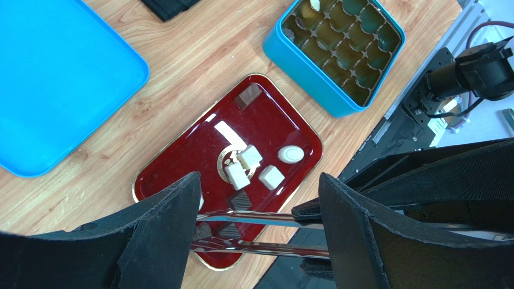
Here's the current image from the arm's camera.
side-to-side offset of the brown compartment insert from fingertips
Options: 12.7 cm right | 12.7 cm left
12.7 cm right
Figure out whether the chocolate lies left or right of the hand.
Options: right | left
left
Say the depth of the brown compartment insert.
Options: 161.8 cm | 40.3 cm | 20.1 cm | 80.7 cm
40.3 cm
